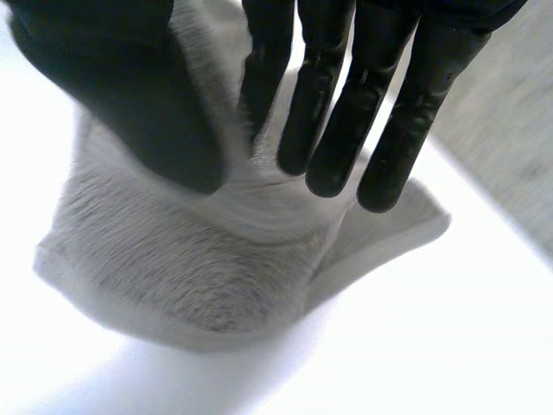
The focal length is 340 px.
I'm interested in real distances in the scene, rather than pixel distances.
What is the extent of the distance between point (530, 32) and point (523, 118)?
122mm

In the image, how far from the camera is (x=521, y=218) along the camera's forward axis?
1.699ft

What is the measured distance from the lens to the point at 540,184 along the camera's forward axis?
0.50 meters

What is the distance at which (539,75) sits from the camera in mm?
487

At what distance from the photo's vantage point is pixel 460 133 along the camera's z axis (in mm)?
568

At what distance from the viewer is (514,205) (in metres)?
0.52

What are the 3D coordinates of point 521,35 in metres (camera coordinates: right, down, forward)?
(0.366, -0.249, 0.498)

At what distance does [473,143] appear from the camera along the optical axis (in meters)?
0.56

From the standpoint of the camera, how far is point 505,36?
0.51 metres

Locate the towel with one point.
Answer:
[199, 259]

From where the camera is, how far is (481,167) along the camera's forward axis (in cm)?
55.0

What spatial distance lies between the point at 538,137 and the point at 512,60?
0.407ft

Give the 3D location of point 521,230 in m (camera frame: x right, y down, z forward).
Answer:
(0.382, 0.040, 0.519)
